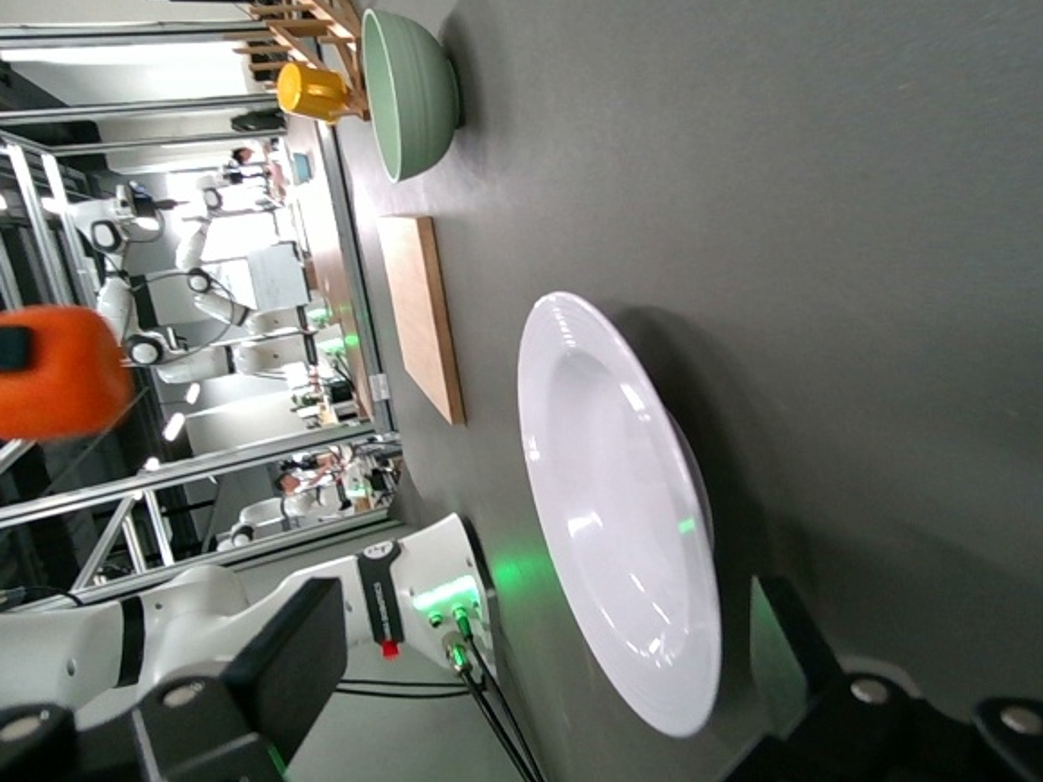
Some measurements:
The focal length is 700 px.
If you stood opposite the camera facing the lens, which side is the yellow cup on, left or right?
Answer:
Right
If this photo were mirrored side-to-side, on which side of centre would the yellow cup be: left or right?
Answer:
Right
